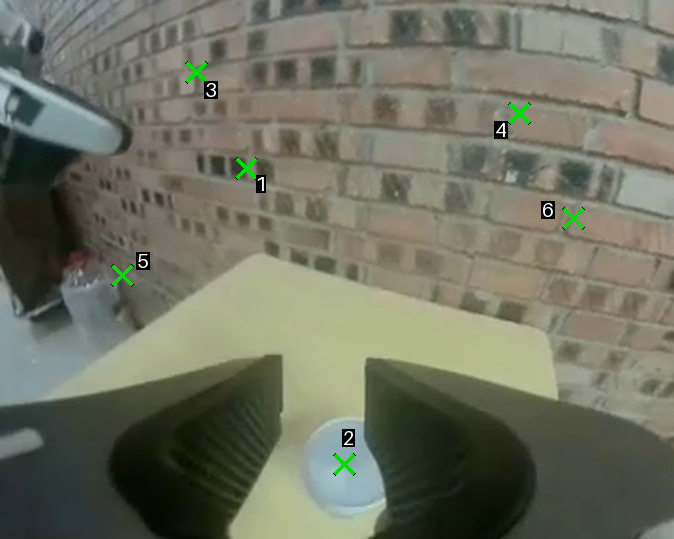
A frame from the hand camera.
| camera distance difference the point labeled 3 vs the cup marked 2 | 23.5 centimetres |
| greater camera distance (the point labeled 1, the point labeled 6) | The point labeled 1 |
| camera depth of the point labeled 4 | 30.4 centimetres |
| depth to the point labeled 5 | 116.9 centimetres |
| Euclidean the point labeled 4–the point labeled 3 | 60.8 centimetres |
